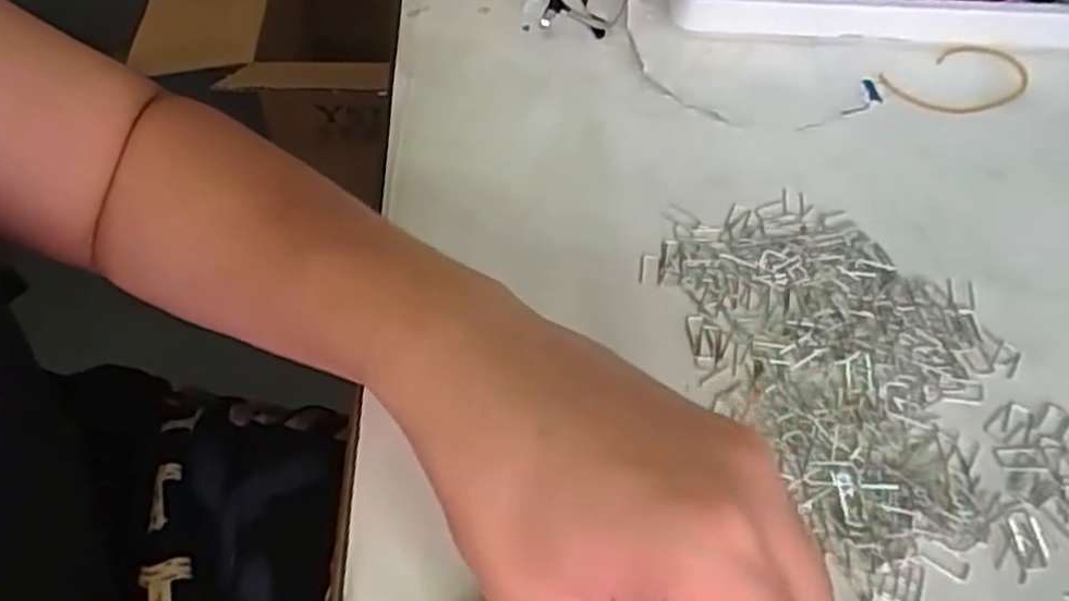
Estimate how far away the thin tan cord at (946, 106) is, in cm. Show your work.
Endpoints: (883, 94), (1023, 62)
True size ~ 7.3 cm
Size in pixels = sqrt((1023 - 883)**2 + (94 - 62)**2) = 144 px
Focal length ~ 830 px
Depth = focal length * true size / size in pixels = 830 * 7.3 / 144 = 42.1 cm
